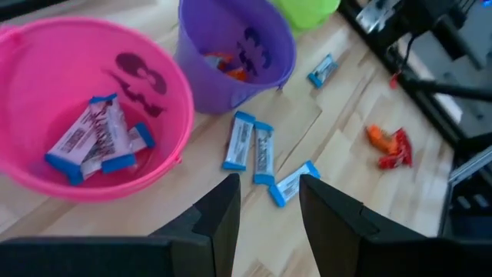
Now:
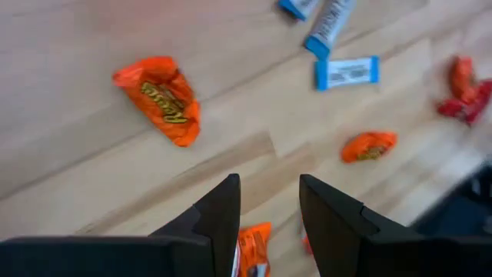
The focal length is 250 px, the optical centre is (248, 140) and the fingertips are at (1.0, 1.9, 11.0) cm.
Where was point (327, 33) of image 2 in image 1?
[266, 166]
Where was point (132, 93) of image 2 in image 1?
out of view
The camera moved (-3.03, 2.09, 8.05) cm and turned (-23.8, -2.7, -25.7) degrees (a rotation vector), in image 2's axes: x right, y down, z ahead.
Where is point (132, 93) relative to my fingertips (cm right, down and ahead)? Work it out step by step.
Match in image 1: out of view, so can't triangulate
Depth by eye ~ 19.8 cm
Right of the camera = (x - centre x) * depth / focal length = (132 - 248) * 19.8 / 250 = -9.2 cm
Down from the camera = (y - centre y) * depth / focal length = (93 - 140) * 19.8 / 250 = -3.7 cm
Offset = (right, down, depth) - fingertips = (-9.2, -3.7, 19.8) - (1.0, 1.9, 11.0) = (-10.2, -5.6, 8.8) cm
Between the fingers? no
